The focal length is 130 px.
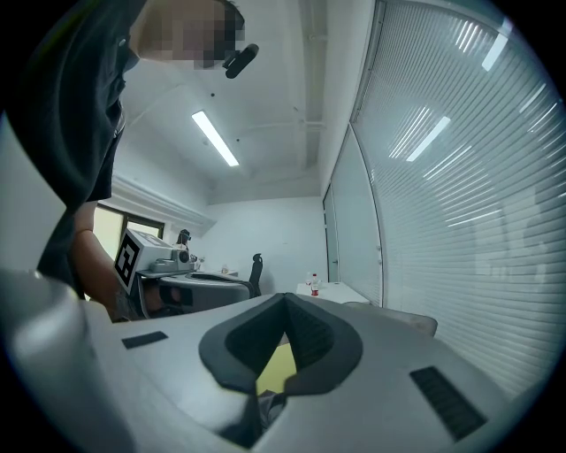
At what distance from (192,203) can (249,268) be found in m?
2.141

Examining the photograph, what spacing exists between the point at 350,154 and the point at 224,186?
131.87 inches

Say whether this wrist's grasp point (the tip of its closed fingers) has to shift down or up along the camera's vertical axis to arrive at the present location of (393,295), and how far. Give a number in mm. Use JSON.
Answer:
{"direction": "down", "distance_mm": 362}

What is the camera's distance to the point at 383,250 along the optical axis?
0.780 meters

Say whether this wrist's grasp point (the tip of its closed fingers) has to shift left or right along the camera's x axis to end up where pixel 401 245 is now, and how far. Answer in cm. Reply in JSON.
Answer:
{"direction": "right", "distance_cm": 65.6}

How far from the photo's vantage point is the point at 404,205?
0.565 m

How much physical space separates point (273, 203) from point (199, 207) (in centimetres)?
199.3

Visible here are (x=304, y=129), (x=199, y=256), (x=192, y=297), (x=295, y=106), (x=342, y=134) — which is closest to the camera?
(x=192, y=297)

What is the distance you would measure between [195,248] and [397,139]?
158.46 inches

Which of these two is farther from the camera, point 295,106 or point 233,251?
point 233,251

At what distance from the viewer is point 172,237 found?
2.443 meters

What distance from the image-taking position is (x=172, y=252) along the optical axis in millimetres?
158

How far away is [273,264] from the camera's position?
289.1 cm

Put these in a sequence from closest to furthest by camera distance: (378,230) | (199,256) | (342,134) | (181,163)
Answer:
(378,230)
(342,134)
(181,163)
(199,256)

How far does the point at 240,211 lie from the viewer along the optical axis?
10.728 feet

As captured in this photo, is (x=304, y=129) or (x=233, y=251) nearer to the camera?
(x=304, y=129)

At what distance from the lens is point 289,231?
3.006 metres

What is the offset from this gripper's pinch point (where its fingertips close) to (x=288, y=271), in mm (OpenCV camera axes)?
(107, 893, 2717)

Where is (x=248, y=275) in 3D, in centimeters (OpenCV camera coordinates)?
(-79.6, 109.0, 289.3)

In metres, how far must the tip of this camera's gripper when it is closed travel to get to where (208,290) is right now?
0.073

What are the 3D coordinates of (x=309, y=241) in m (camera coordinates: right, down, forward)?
(0.566, 0.319, 2.900)

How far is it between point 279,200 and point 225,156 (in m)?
1.557

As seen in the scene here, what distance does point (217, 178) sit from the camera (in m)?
3.508

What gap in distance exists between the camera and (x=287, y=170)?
3.367m

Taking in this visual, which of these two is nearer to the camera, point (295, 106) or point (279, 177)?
point (295, 106)

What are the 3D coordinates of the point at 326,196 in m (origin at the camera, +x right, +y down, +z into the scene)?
(0.861, -0.619, 2.607)

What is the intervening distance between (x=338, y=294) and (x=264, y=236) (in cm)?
215.2
